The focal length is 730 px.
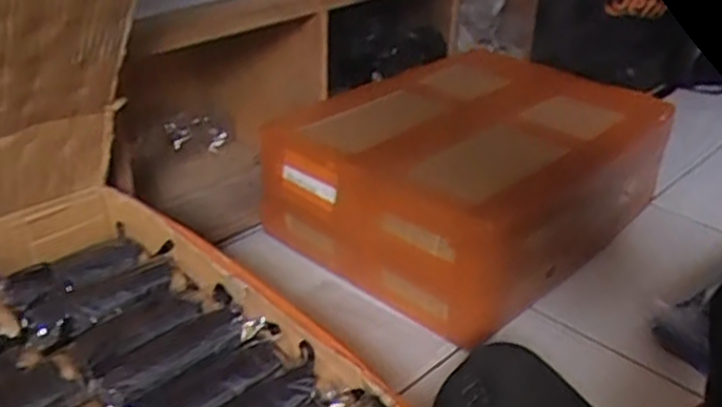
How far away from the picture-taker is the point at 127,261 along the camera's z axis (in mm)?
842

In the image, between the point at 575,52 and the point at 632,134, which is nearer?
the point at 632,134

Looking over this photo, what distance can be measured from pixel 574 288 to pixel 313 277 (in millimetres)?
384

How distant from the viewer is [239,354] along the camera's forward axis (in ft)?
2.37

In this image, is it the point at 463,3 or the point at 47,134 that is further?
the point at 463,3

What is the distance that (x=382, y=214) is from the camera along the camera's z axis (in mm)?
944

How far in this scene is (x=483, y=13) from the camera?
1427 millimetres

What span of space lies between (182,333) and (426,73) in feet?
2.24

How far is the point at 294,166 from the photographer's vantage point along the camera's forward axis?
3.330ft

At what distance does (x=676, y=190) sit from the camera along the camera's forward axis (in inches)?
55.69

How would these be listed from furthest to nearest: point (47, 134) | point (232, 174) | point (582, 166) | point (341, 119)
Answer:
point (232, 174), point (341, 119), point (582, 166), point (47, 134)

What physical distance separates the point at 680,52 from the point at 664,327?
3.262ft

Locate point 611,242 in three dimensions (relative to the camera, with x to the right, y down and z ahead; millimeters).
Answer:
(389, 60, 1136)

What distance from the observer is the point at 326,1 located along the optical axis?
1101 millimetres

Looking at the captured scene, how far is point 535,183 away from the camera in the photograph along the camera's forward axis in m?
0.91

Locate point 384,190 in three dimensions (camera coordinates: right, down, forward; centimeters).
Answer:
(3.0, -1.6, 94.8)

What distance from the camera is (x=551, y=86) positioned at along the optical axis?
124.8 cm

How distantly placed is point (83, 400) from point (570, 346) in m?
0.57

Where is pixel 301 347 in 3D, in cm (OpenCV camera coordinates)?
(-5.9, 14.1, 71.4)

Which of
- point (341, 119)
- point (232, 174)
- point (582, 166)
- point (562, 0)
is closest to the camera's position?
point (582, 166)

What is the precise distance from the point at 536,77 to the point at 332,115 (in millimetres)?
394

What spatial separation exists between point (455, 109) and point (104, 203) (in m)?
0.54
